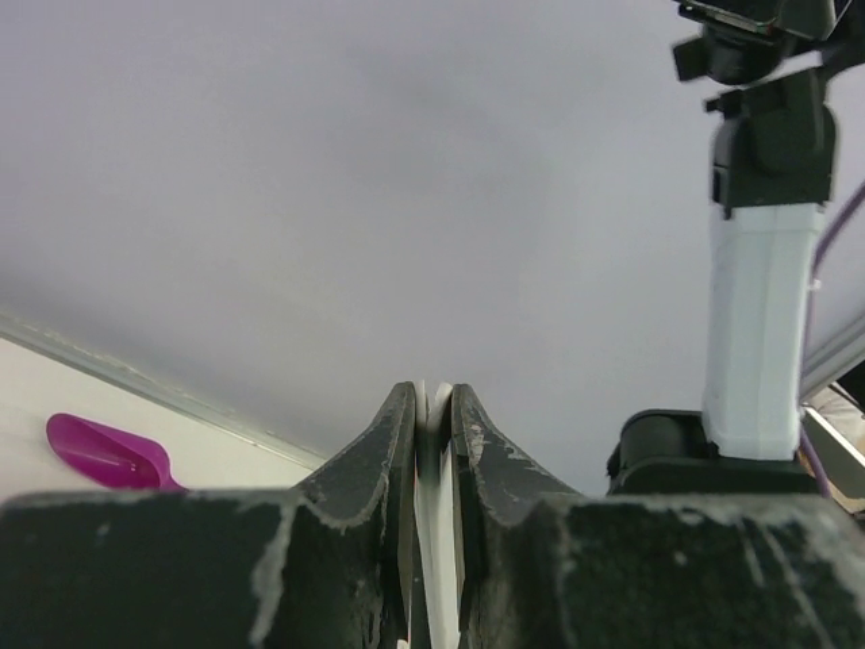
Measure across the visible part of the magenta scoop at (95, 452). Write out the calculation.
Physical span ~ 11.4 cm
Edges: (48, 438), (170, 476)
Span in pixels = sqrt((170 - 48)**2 + (476 - 438)**2) = 128 px
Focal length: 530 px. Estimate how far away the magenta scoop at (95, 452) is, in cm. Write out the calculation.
Distance = focal length * physical span / span in pixels = 530 * 11.4 / 128 = 47.2 cm
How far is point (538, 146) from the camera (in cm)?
55.4
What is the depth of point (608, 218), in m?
0.600
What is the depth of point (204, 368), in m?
0.674
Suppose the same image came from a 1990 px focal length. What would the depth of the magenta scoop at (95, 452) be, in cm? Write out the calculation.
Distance = focal length * physical span / span in pixels = 1990 * 11.4 / 128 = 177.2 cm
